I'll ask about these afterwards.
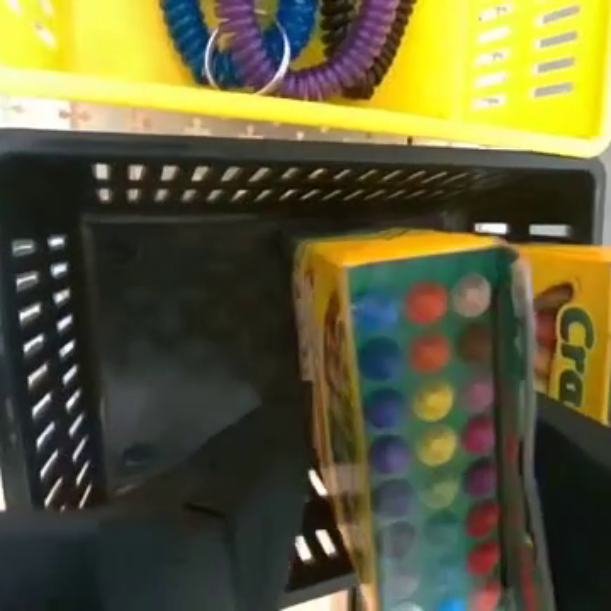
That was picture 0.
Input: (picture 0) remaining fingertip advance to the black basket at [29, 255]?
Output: 15 millimeters
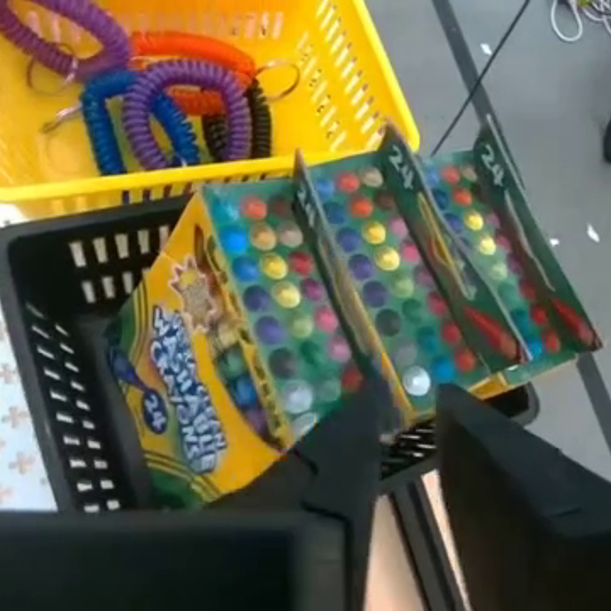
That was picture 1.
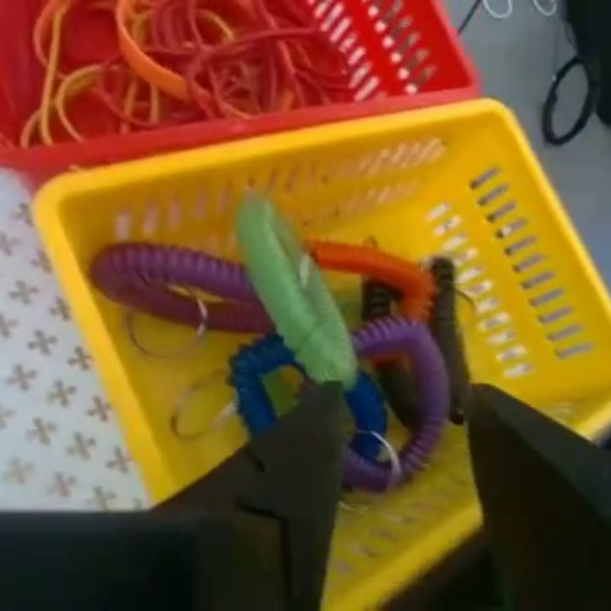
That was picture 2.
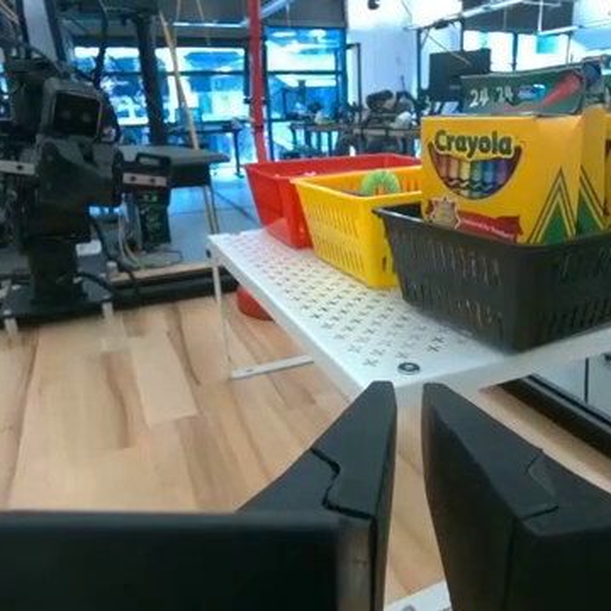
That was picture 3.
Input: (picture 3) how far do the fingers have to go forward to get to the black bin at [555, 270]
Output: 117 millimeters
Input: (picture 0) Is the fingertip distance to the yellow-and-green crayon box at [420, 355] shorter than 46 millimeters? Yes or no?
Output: Yes
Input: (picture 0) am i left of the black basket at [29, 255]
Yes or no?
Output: No
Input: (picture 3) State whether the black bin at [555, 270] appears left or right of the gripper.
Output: Right
